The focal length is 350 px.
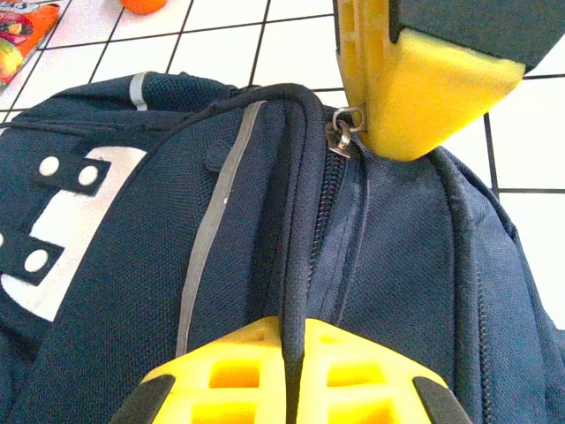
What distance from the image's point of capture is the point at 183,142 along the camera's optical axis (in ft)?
0.512

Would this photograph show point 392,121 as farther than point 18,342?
No

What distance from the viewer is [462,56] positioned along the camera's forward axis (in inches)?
3.09

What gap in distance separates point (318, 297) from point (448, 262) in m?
0.040

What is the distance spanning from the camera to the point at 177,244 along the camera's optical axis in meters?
0.132

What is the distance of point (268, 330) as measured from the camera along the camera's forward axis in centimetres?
8.3

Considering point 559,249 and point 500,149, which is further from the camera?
point 500,149

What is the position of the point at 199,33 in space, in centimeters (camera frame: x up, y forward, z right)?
(20.2, 38.8, -9.1)

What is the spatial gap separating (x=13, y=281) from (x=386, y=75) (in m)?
0.230

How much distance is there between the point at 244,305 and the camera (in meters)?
0.110

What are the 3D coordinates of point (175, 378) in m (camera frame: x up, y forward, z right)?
(-0.030, 0.063, -0.019)

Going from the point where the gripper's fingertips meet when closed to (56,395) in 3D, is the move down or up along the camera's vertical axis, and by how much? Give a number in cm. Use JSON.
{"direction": "down", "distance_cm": 3.5}

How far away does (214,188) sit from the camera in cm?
13.2

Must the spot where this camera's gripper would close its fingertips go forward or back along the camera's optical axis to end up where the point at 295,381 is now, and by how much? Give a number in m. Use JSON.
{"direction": "back", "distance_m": 0.023}

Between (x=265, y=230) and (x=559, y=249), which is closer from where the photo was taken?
(x=265, y=230)

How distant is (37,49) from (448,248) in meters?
0.552

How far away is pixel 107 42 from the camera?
0.422m

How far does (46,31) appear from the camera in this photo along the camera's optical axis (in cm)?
45.1

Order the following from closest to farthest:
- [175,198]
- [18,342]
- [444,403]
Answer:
[444,403], [175,198], [18,342]

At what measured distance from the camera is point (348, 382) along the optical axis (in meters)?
0.073

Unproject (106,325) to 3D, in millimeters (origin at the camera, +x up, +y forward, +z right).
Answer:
(-42, 132, -66)

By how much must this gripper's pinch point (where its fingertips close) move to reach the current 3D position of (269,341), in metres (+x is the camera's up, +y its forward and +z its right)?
(0.006, -0.015, -0.004)

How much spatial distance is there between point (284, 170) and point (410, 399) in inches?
2.99

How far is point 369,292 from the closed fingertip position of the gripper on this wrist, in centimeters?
3.0

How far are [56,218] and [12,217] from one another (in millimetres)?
33

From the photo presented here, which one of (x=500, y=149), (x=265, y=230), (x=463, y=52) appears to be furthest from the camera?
(x=500, y=149)

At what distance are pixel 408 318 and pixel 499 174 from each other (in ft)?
0.637
